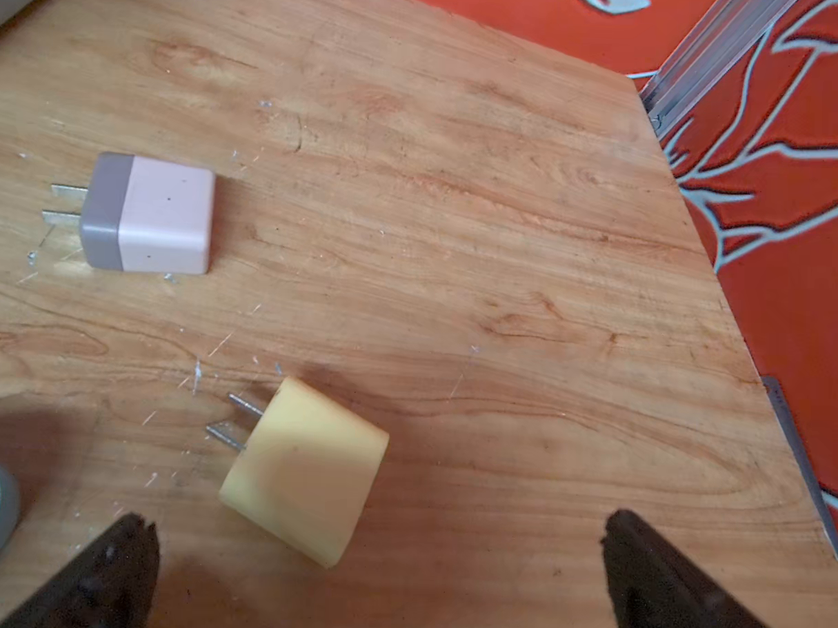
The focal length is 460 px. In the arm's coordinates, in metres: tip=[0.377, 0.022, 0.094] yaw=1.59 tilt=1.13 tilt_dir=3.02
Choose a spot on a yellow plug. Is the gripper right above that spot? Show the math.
Yellow plug: at (303, 471)
Spot straight below the gripper: (310, 580)
Error right in the image: about -0.010 m
Error up in the image: about 0.025 m
Image right, in the arm's axes = (cos(yaw), sin(yaw)) = (cos(1.59), sin(1.59)) = (-0.019, 1.000)
Image up, in the arm's axes = (-sin(yaw), cos(yaw)) = (-1.000, -0.019)
Move = error right * image right + error up * image up = -0.010 * (-0.019, 1.000) + 0.025 * (-1.000, -0.019) = (-0.025, -0.010) m
Goal = tip + move = (0.377, 0.022) + (-0.025, -0.010) = (0.352, 0.012) m
Distance to move = sqrt((-0.025)^2 + (-0.010)^2) = 0.027 m
Lined up (within 0.02 m)? 0.027 >= 0.02, so no
